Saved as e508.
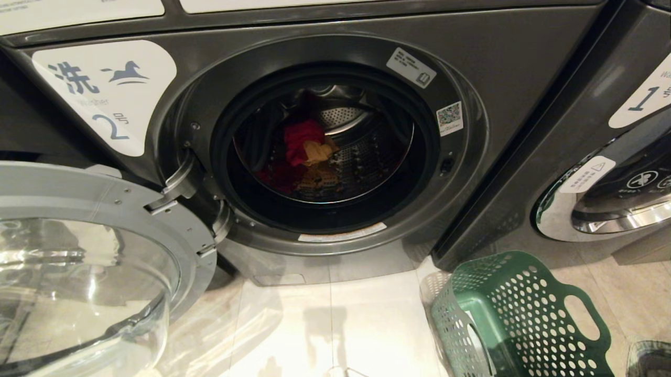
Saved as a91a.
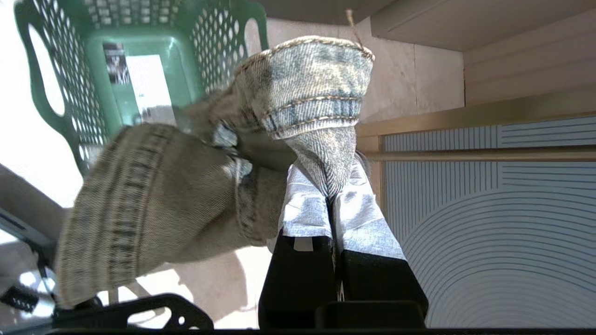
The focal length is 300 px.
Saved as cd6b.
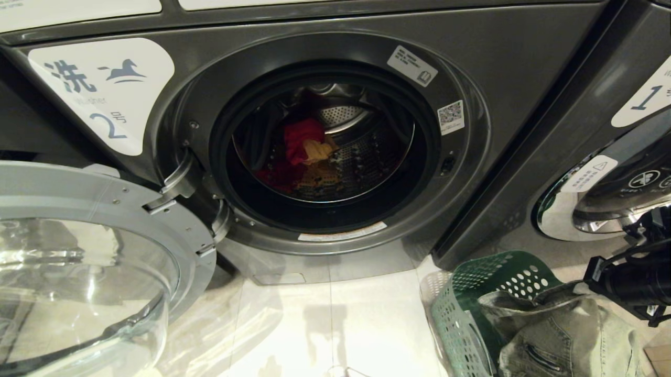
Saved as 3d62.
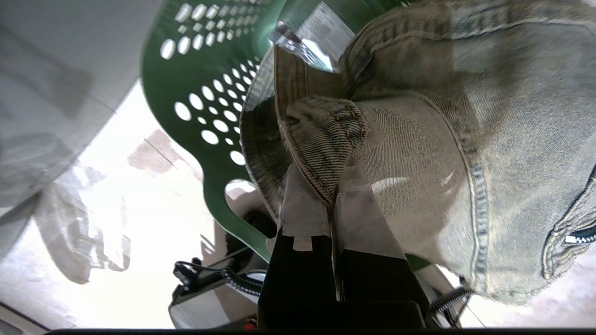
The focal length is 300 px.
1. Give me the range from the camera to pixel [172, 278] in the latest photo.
875 mm.
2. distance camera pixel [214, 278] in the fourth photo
584 mm.
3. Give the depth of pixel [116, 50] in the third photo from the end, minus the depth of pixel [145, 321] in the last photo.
-440 mm.
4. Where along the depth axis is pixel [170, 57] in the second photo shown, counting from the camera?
656 mm.
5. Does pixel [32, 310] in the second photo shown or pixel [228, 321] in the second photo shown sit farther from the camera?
Pixel [228, 321] in the second photo shown.
